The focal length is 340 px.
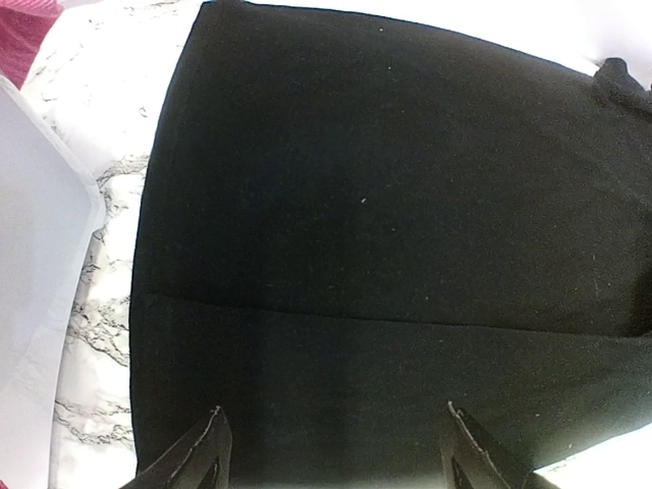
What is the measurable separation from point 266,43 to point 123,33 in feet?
0.462

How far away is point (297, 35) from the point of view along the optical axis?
250mm

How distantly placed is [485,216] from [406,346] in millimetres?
115

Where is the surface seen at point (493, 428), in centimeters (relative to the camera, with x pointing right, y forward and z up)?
(12.1, 21.6, -13.3)

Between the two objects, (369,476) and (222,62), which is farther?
(222,62)

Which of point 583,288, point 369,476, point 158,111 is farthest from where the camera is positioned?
point 583,288

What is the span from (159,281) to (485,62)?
33.6 cm

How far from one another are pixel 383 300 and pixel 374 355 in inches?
1.45

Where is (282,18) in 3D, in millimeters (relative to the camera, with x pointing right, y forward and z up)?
(-43, 252, 203)

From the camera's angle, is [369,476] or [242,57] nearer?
[369,476]

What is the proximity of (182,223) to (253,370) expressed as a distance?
0.349 feet

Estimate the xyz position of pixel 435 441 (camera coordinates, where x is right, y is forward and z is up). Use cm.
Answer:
(7.3, 21.1, -13.4)

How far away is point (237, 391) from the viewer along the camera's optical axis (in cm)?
20.1

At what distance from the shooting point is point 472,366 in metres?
0.223

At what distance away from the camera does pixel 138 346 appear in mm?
196

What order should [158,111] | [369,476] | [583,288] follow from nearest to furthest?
[369,476], [158,111], [583,288]

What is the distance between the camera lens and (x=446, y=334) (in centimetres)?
22.5

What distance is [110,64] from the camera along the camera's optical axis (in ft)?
0.739

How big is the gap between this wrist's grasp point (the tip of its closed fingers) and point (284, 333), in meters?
0.123

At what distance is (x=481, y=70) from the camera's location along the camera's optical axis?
0.888 ft

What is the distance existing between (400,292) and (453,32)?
0.258 m

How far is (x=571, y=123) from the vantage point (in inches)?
10.97

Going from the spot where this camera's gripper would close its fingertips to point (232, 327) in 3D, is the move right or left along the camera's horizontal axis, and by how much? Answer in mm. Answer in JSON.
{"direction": "left", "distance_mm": 64}

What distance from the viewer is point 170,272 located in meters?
0.208

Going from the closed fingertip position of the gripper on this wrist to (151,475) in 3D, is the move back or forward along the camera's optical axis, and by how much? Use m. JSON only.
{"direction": "back", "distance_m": 0.036}

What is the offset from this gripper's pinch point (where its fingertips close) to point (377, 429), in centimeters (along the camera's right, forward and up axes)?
(2.9, 11.5, -6.6)
